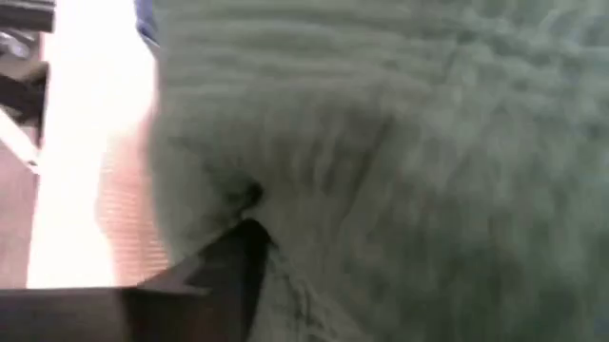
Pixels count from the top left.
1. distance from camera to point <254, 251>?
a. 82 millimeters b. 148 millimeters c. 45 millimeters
a
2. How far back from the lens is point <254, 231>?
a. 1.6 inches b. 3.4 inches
b
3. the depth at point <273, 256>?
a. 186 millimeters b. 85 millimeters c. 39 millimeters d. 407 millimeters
b
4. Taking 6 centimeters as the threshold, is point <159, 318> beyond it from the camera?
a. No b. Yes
a
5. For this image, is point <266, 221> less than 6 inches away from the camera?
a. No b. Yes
b
